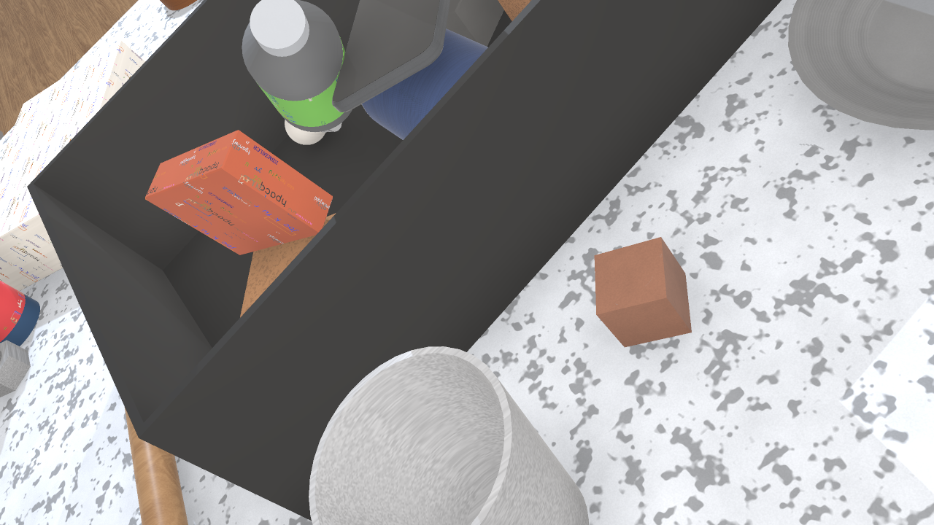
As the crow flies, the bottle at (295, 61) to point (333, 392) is 19.0cm.
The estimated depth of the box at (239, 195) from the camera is 48.9cm.
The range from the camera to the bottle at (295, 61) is 47.9cm.
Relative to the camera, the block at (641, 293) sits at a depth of 37.7cm.
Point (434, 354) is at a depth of 33.9cm.
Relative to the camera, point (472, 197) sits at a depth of 41.3cm.
